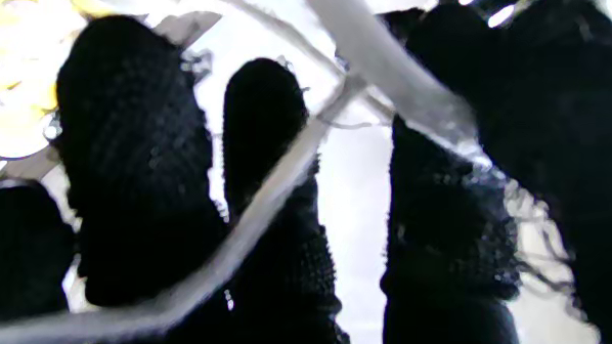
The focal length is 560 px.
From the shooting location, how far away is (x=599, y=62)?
0.075 metres

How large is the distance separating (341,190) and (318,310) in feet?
1.525

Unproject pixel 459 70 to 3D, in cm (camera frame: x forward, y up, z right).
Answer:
(9.1, 1.6, 2.4)

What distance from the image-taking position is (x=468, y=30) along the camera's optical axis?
9.2 centimetres

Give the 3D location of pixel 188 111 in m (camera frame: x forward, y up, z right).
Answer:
(0.088, 0.010, -0.019)

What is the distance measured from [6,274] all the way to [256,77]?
0.064 meters

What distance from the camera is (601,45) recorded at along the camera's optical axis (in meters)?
0.077

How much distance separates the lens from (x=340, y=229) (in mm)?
572

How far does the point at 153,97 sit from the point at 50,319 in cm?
3.8

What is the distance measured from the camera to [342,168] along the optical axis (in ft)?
1.885

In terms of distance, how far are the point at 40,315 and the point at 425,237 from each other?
0.245 feet

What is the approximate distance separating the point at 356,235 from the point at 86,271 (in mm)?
490

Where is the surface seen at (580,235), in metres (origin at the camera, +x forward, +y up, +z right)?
(0.067, -0.007, 0.030)

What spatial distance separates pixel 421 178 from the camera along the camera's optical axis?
0.118 m

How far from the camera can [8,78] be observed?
0.529 feet

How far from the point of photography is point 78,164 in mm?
84

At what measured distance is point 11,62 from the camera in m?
0.155
